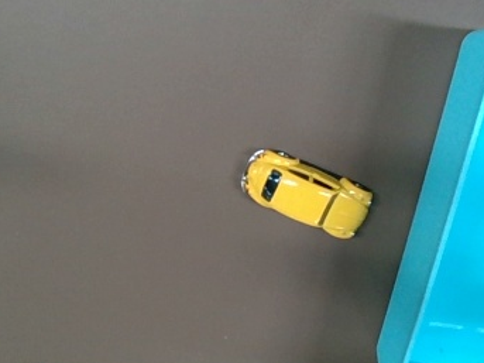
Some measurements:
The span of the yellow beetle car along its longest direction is 11 cm.
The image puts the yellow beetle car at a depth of 44 cm.
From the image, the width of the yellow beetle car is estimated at 5 cm.
